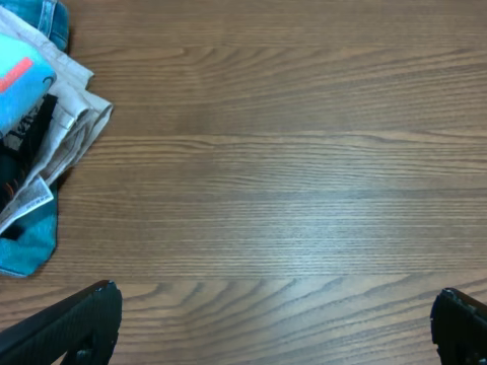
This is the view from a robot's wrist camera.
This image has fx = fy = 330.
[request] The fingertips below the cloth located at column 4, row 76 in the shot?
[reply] Yes.
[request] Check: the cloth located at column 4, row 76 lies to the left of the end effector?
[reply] Yes.
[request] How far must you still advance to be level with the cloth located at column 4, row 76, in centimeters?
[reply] 16.3 centimeters.
